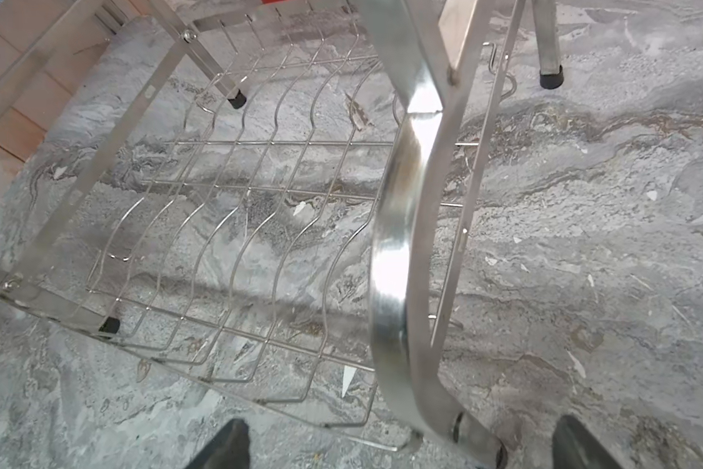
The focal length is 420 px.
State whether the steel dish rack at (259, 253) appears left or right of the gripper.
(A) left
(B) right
A
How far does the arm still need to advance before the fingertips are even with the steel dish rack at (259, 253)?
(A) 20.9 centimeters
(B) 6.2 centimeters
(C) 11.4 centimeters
A
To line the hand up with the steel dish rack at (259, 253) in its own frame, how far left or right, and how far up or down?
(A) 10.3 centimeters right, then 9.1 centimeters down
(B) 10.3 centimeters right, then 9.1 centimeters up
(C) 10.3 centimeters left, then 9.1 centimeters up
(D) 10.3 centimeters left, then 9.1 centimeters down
D
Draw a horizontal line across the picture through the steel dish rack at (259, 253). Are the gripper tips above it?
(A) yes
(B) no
B
